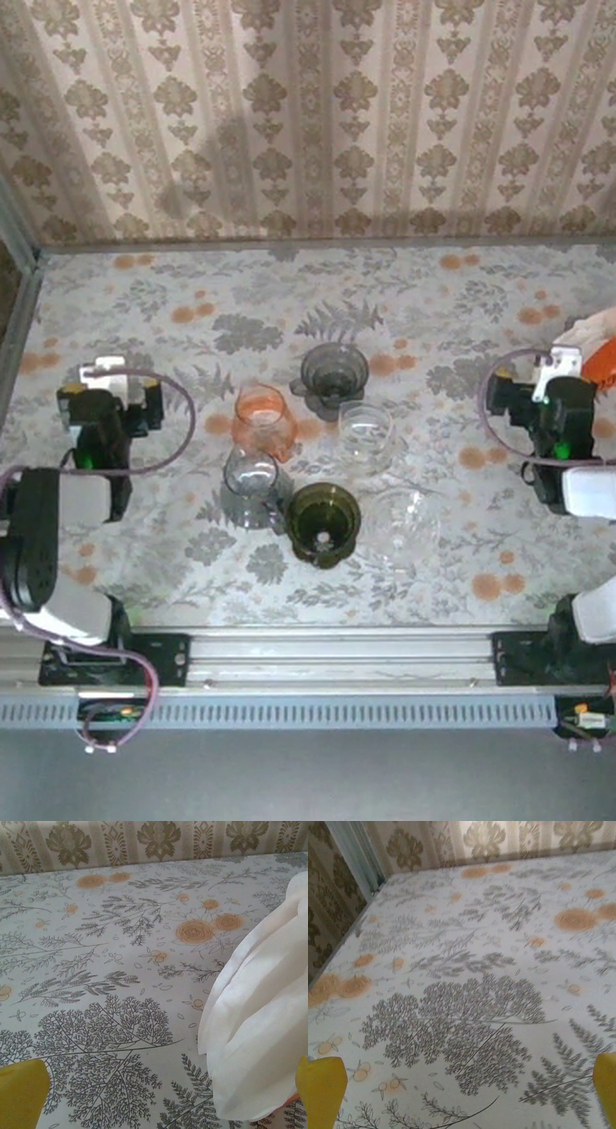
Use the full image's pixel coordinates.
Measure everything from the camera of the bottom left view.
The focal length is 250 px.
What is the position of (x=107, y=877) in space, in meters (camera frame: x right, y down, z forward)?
(-0.066, -0.140, 0.364)

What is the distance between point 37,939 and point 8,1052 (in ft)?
0.435

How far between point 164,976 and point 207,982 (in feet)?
0.132

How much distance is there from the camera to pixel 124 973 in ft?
0.781

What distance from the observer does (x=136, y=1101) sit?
0.536 ft

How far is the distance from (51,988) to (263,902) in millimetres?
257

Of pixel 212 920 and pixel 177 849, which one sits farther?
pixel 177 849

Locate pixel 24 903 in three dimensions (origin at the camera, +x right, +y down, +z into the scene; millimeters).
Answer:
(-168, -92, 333)

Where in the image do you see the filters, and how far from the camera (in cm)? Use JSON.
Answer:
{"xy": [296, 994], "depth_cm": 11.0}

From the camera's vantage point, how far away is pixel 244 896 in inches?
12.19

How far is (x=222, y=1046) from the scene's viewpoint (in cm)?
14.7

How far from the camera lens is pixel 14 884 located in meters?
0.369

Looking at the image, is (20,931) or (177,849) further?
(177,849)

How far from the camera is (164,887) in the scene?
1.102 feet

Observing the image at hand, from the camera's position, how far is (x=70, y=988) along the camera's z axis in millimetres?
232

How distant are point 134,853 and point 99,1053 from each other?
344 mm

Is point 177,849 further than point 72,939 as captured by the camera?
Yes

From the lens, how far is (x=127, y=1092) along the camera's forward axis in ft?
0.549
